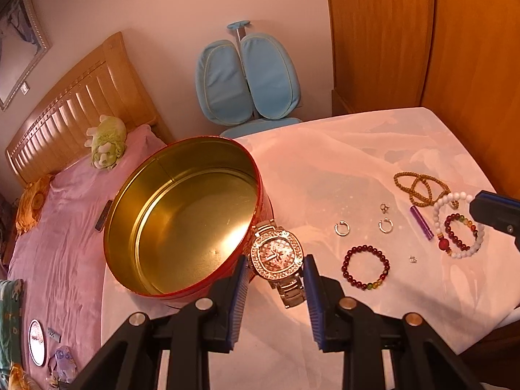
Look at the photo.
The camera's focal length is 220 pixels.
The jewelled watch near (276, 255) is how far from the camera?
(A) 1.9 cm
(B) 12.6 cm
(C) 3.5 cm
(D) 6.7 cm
B
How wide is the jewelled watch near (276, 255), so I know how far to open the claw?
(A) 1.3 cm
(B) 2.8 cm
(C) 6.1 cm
B
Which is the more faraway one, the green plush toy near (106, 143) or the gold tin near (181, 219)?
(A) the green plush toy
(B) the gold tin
A
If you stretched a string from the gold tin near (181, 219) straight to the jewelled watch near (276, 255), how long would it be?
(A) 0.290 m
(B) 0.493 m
A
